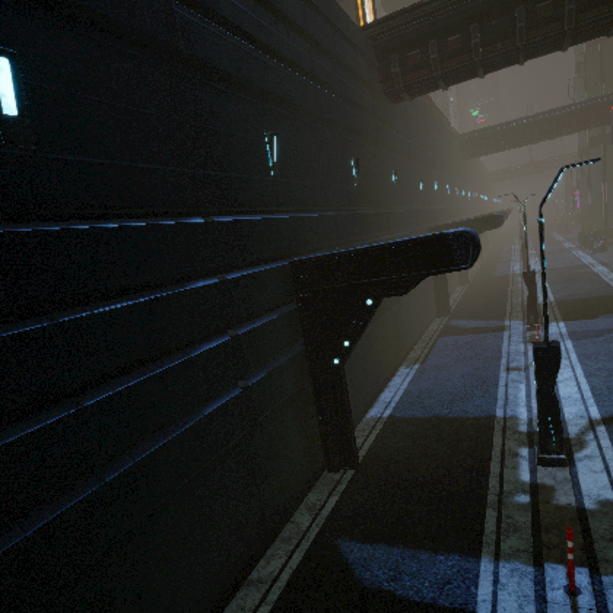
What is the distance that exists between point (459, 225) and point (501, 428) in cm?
1612

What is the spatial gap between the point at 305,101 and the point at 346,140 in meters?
3.68

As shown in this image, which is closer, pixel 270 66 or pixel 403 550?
pixel 403 550

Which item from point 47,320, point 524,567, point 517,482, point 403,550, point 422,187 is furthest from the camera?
point 422,187

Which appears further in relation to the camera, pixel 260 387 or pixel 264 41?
pixel 264 41

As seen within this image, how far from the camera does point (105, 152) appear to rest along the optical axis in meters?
5.98

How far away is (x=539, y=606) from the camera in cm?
610

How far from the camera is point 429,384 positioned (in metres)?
15.8

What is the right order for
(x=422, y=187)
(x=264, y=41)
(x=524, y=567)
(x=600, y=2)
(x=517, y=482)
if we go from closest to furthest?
(x=524, y=567) → (x=517, y=482) → (x=264, y=41) → (x=600, y=2) → (x=422, y=187)

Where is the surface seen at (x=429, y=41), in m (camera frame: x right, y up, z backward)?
(4.16, 9.03, -17.98)

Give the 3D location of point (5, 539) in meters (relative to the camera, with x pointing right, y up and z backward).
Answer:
(-2.79, -2.15, -3.86)

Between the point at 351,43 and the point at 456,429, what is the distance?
41.0 ft

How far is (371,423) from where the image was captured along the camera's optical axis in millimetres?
13174

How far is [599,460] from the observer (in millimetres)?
9546

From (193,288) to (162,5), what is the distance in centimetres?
416

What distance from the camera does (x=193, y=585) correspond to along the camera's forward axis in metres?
6.29

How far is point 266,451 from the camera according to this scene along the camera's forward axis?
8685 mm

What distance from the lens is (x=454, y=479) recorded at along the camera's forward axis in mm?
9573

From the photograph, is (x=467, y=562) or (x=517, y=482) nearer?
(x=467, y=562)

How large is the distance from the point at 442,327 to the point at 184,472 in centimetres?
1991

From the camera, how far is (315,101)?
12.8 metres

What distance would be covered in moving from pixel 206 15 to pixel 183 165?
2.84 metres

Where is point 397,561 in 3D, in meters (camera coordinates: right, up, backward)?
(1.48, -4.15, -7.29)
